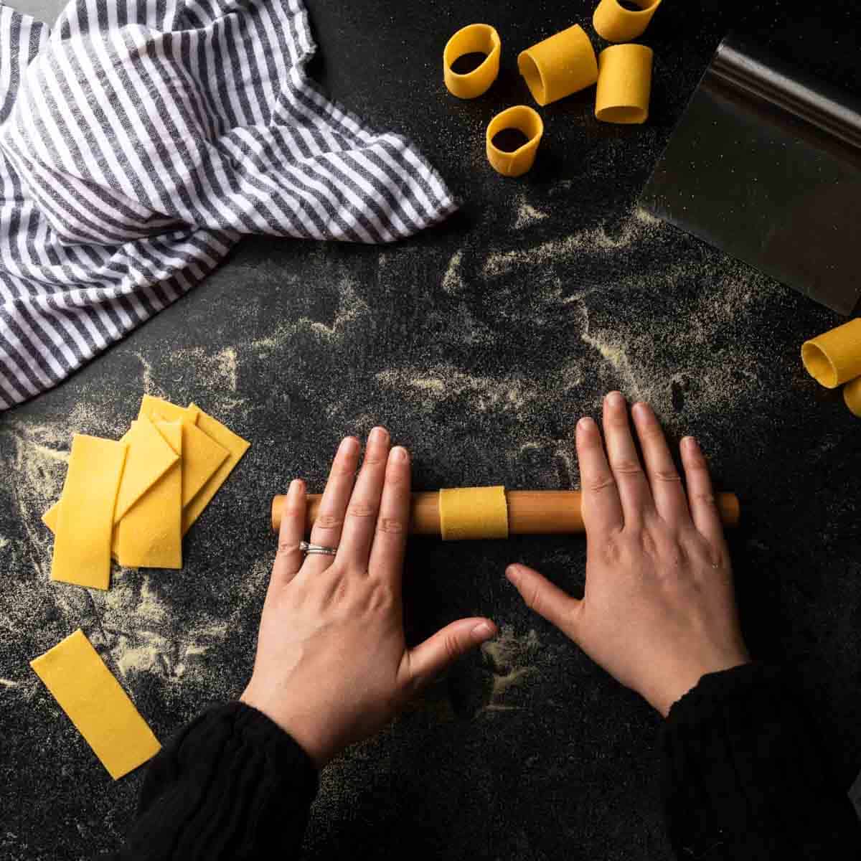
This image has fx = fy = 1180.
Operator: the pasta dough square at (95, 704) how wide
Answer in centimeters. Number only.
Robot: 3.4
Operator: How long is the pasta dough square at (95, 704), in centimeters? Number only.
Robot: 8.5
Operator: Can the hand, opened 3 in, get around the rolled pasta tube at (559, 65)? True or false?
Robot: true
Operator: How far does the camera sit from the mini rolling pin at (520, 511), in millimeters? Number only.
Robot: 655
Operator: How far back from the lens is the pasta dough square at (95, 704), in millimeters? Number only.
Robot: 679
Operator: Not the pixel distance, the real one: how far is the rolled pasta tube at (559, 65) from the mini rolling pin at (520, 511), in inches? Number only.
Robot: 10.2
